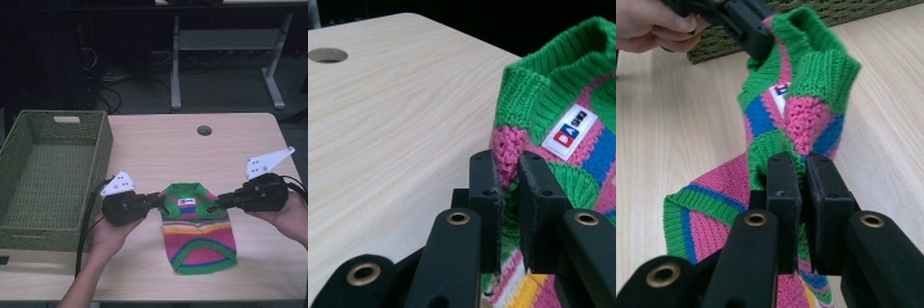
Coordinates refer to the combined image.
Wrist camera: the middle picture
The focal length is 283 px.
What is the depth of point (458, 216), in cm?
7.2
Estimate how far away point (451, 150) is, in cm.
28.5
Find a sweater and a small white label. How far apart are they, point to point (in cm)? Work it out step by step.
Sweater: at (586, 130), depth ~ 13.1 cm
Small white label: at (570, 131), depth ~ 12.7 cm
Offset in the image plane ~ 0.9 cm
Depth offset = 13.1 - 12.7 = 0.4 cm
Total distance = sqrt(offset in the image plane**2 + depth offset**2) = sqrt(0.9**2 + 0.4**2) = 1.0 cm
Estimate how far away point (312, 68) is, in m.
0.350
